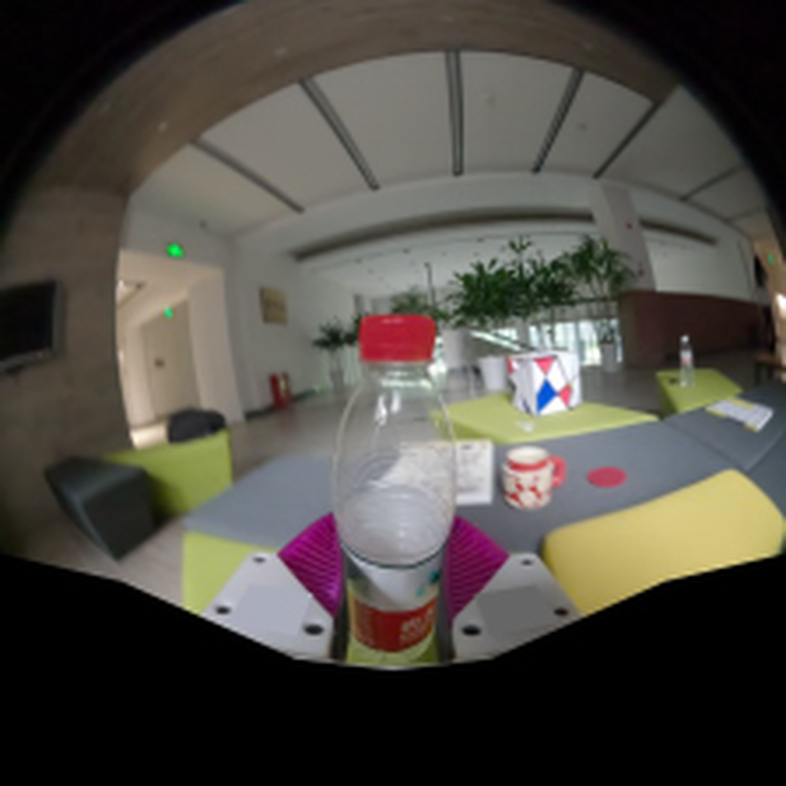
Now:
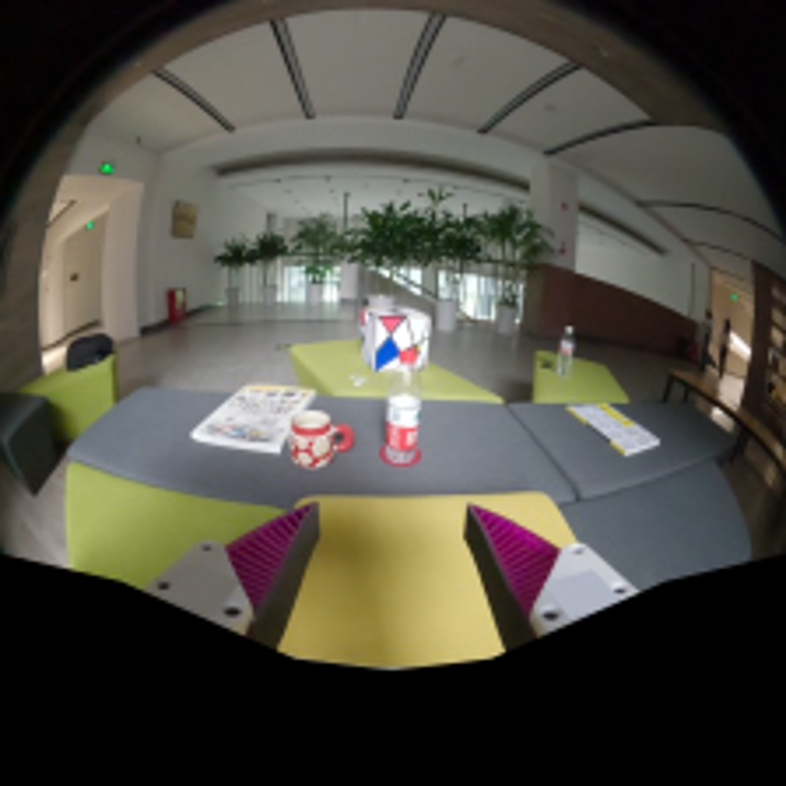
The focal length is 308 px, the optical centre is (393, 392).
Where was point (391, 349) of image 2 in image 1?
[548, 390]
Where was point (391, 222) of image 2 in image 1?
[484, 282]
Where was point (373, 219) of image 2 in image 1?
[467, 281]
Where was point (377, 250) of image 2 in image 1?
[479, 311]
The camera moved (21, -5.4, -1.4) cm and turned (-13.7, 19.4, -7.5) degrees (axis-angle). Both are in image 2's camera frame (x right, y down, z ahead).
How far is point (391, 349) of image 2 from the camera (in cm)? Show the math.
Match in image 1: (548, 390)
Lens distortion: too large to triangulate
Estimated depth ≈ 109.9 cm
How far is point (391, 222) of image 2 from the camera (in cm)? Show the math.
Match in image 1: (484, 282)
Lens distortion: too large to triangulate
Estimated depth ≈ 339.6 cm
